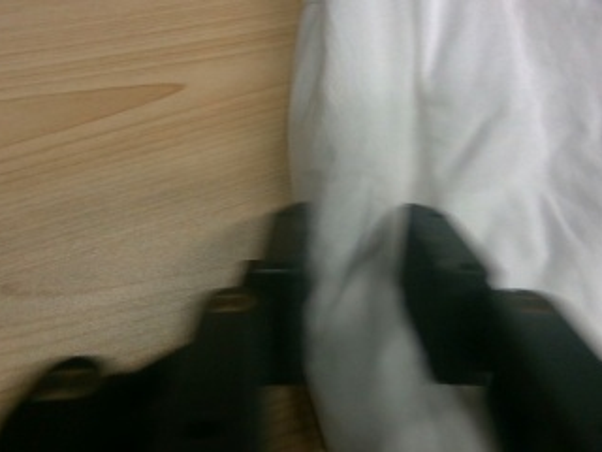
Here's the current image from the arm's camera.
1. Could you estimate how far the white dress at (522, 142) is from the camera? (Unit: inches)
roughly 5.4 inches
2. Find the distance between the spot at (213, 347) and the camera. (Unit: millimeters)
roughly 64 millimeters
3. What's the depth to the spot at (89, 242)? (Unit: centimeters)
roughly 11.2 centimeters
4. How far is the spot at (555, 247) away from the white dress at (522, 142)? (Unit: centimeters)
roughly 4.1 centimeters
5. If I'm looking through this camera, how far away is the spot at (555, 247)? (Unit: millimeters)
roughly 114 millimeters
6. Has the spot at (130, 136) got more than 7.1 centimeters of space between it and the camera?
yes
